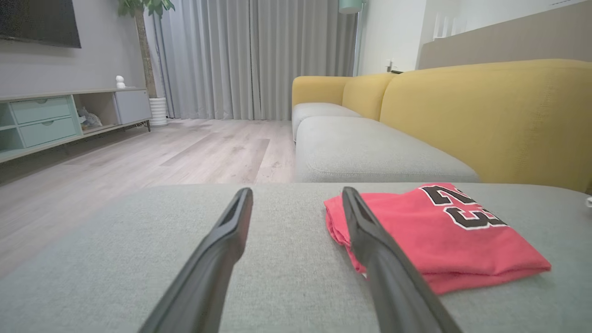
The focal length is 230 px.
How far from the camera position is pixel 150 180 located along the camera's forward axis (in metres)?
1.368

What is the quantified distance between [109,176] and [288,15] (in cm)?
309.8

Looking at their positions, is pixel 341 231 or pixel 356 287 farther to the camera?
pixel 341 231

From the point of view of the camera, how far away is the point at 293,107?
2.902 metres

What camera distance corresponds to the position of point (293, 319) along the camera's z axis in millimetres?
193

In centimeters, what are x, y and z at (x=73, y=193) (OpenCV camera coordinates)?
(-121.5, 9.6, 118.0)

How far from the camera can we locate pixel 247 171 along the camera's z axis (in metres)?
1.531

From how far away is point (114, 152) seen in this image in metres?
1.854

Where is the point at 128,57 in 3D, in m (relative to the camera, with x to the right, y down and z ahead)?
(-2.048, -1.452, 2.669)

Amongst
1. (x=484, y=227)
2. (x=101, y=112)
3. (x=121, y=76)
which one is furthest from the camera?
(x=121, y=76)

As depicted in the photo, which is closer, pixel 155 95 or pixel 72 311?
pixel 72 311

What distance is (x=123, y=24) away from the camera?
100.58 inches

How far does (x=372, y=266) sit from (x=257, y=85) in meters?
3.771

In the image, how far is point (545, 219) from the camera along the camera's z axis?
1.095 feet

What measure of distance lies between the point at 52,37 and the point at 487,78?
9.384 ft

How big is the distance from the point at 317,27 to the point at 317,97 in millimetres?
1274

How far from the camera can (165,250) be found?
0.268 metres

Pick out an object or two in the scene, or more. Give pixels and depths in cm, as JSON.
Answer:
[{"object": "garment", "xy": [440, 236], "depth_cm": 24.7}]
